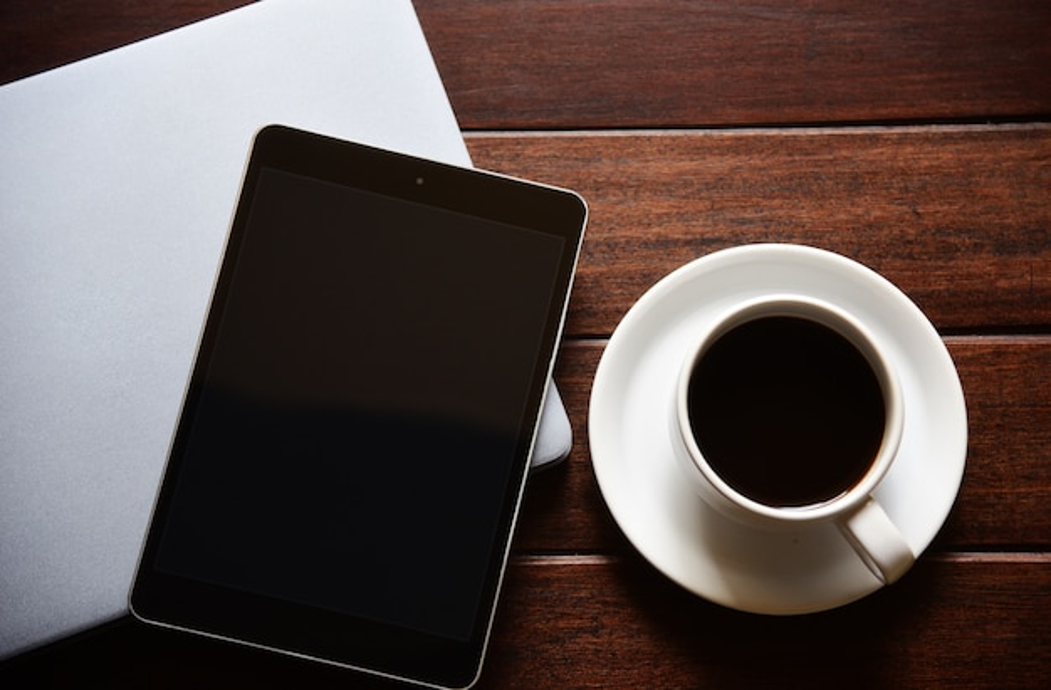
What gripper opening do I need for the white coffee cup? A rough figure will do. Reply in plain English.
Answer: Measured across, the white coffee cup comes to 0.09 m.
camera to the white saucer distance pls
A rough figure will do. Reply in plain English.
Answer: Relative to the camera, the white saucer sits at a depth of 0.52 m.
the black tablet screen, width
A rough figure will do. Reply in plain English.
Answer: For the black tablet screen, the width is 0.13 m.
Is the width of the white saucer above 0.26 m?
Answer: No.
